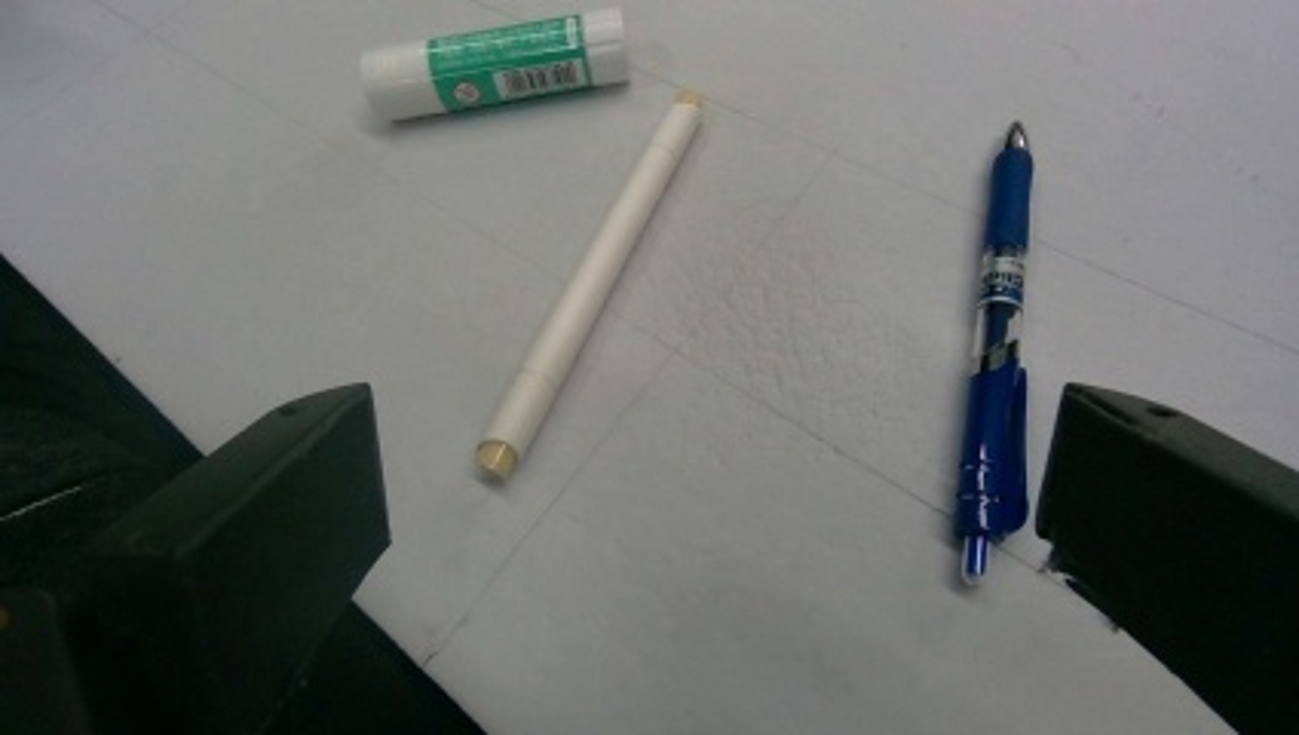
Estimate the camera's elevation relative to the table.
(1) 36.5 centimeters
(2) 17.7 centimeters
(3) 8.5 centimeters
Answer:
2
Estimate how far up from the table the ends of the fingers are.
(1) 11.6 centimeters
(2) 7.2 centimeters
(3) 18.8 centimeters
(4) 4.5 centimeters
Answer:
2
